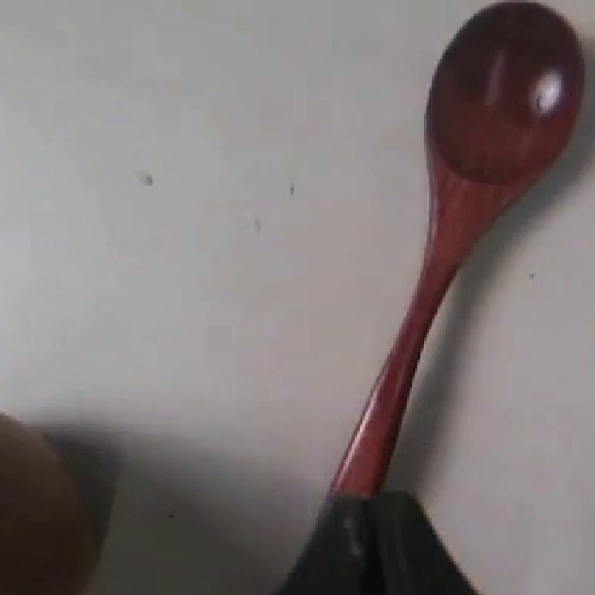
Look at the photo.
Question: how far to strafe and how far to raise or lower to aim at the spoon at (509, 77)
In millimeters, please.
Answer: Move 36 mm right and 66 mm up to align with the spoon at (509, 77).

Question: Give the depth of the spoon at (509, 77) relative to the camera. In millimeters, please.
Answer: Roughly 204 mm.

